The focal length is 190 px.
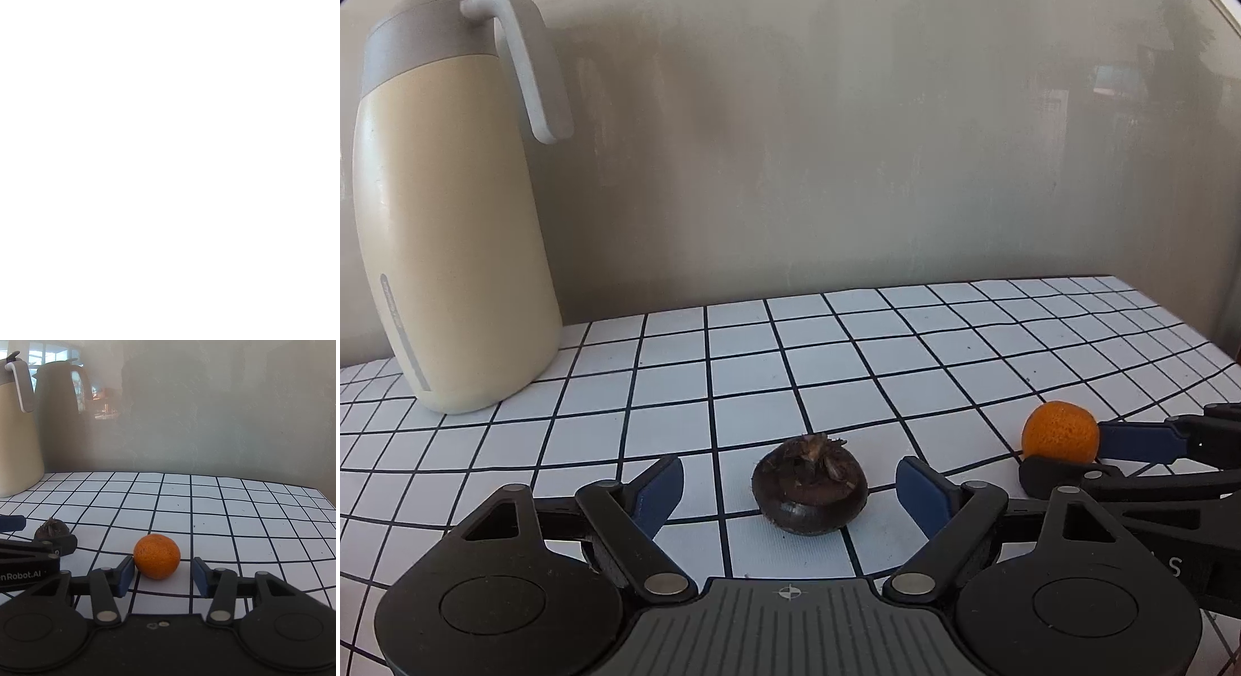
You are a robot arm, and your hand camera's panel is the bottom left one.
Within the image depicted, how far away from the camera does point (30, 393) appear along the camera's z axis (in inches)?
8.57

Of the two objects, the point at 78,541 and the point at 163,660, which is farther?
the point at 78,541

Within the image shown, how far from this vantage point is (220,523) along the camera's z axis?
0.23 m

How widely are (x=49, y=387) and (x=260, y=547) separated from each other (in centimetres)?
49.6

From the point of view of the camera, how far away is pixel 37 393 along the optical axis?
1.022ft

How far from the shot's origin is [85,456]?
0.39 meters

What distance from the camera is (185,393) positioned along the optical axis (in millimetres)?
313

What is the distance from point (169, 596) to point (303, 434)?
409 millimetres

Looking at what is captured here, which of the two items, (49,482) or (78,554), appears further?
(49,482)

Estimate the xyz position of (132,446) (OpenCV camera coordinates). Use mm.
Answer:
(-71, -126, 377)

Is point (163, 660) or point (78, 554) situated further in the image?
point (78, 554)

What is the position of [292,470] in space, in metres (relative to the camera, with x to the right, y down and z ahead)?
(0.280, -0.086, 0.364)

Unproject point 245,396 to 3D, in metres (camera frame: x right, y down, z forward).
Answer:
(0.148, -0.213, 0.300)

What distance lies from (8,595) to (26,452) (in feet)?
0.91

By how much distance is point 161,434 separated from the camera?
0.36m

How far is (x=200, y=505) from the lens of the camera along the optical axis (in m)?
0.27

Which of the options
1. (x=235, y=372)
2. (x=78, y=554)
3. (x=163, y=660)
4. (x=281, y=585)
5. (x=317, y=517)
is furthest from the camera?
(x=235, y=372)

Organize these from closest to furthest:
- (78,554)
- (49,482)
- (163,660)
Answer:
(163,660), (78,554), (49,482)

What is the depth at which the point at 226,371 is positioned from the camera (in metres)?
0.28

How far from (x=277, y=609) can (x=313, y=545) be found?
0.679 feet

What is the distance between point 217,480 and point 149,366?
0.825 ft

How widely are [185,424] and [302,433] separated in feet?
0.84

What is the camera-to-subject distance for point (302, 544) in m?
0.20
